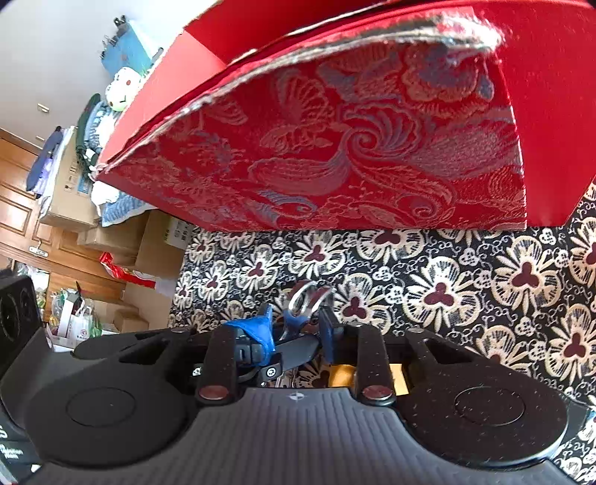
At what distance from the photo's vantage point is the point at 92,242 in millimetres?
881

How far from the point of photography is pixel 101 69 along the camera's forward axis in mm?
646

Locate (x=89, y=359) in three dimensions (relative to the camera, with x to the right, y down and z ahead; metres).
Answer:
(-0.116, 0.065, 0.112)

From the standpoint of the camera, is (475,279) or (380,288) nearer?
(475,279)

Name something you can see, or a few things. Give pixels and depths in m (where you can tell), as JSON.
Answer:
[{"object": "yellow tape measure", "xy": [341, 375]}, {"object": "red box", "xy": [354, 149], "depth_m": 0.089}]

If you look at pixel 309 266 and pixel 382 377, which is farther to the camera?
pixel 309 266

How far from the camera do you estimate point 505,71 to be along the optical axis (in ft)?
0.131

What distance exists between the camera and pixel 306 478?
0.109 feet

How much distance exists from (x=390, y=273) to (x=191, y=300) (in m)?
0.186

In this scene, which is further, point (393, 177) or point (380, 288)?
point (380, 288)

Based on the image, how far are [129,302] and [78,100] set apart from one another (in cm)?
160.3

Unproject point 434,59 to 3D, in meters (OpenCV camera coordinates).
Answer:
(0.029, -0.039, 0.045)

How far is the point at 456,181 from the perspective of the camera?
91 millimetres

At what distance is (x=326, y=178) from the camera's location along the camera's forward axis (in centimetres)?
11.4

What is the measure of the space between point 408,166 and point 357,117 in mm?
30

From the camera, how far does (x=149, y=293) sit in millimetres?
1723

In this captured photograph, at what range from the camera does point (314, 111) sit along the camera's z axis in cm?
7.3

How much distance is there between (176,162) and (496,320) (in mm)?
174
